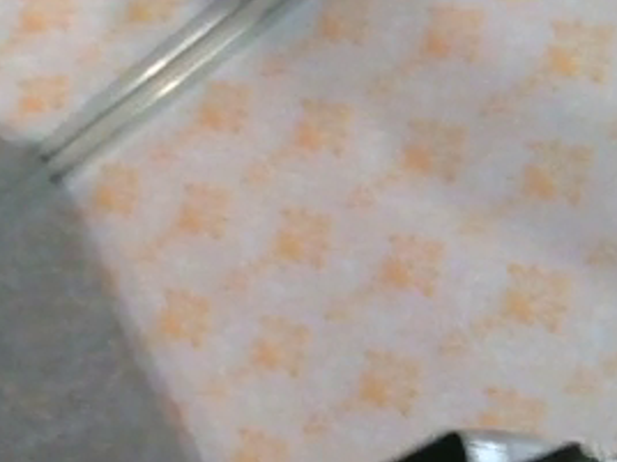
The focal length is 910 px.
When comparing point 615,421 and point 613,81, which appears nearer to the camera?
point 615,421

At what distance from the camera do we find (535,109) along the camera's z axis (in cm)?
73.6

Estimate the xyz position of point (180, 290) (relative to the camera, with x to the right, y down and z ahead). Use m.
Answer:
(-0.113, 0.053, 0.792)

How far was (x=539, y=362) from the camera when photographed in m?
0.687

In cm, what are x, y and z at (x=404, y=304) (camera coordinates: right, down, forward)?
(7.3, 5.9, 72.9)

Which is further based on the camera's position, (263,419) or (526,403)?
(263,419)

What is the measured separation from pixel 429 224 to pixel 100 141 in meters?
0.309

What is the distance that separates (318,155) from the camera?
782mm

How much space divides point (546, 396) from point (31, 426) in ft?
1.229

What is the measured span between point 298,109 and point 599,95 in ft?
0.764

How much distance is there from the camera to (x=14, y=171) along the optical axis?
0.725 meters

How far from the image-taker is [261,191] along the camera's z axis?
0.790m

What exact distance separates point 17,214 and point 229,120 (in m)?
0.219

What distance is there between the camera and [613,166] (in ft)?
2.321

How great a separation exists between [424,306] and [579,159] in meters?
0.153

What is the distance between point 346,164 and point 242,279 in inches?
5.02

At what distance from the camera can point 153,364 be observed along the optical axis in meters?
0.777

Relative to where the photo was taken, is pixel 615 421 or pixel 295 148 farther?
pixel 295 148

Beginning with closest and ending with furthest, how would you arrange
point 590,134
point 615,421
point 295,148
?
point 615,421, point 590,134, point 295,148

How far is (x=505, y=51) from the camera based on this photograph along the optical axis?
0.754 metres

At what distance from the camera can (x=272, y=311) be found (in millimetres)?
761

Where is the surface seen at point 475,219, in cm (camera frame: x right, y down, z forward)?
(12.4, -0.6, 72.8)

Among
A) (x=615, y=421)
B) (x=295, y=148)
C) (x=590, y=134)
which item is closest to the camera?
(x=615, y=421)
